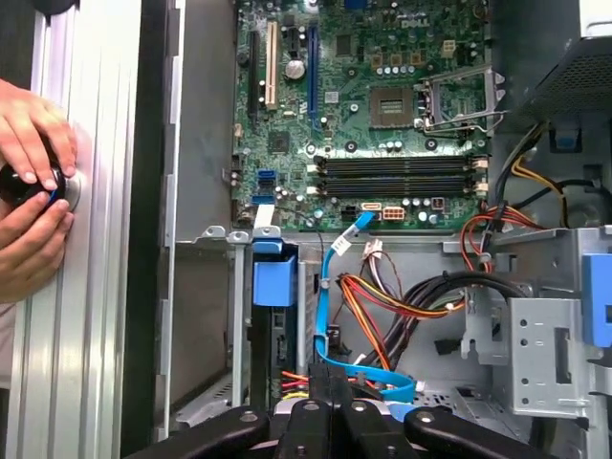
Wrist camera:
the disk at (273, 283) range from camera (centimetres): 22.8
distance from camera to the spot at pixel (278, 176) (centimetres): 37.8
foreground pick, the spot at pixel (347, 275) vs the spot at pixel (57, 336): spot at pixel (347, 275)
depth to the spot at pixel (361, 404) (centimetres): 11.7
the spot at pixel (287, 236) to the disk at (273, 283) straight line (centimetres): 15.3
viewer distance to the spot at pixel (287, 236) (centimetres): 37.8
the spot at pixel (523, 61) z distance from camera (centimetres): 28.5
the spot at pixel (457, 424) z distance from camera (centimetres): 10.4
